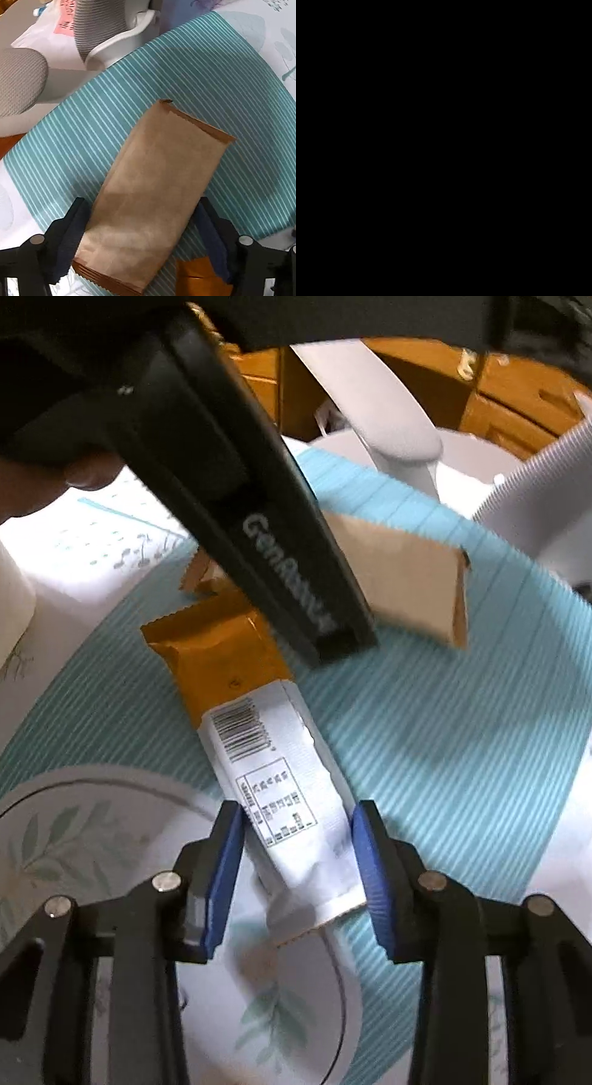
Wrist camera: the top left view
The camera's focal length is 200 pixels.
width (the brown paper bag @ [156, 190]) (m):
0.053
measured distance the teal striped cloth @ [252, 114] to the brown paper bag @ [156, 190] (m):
0.082
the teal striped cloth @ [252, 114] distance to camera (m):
0.116
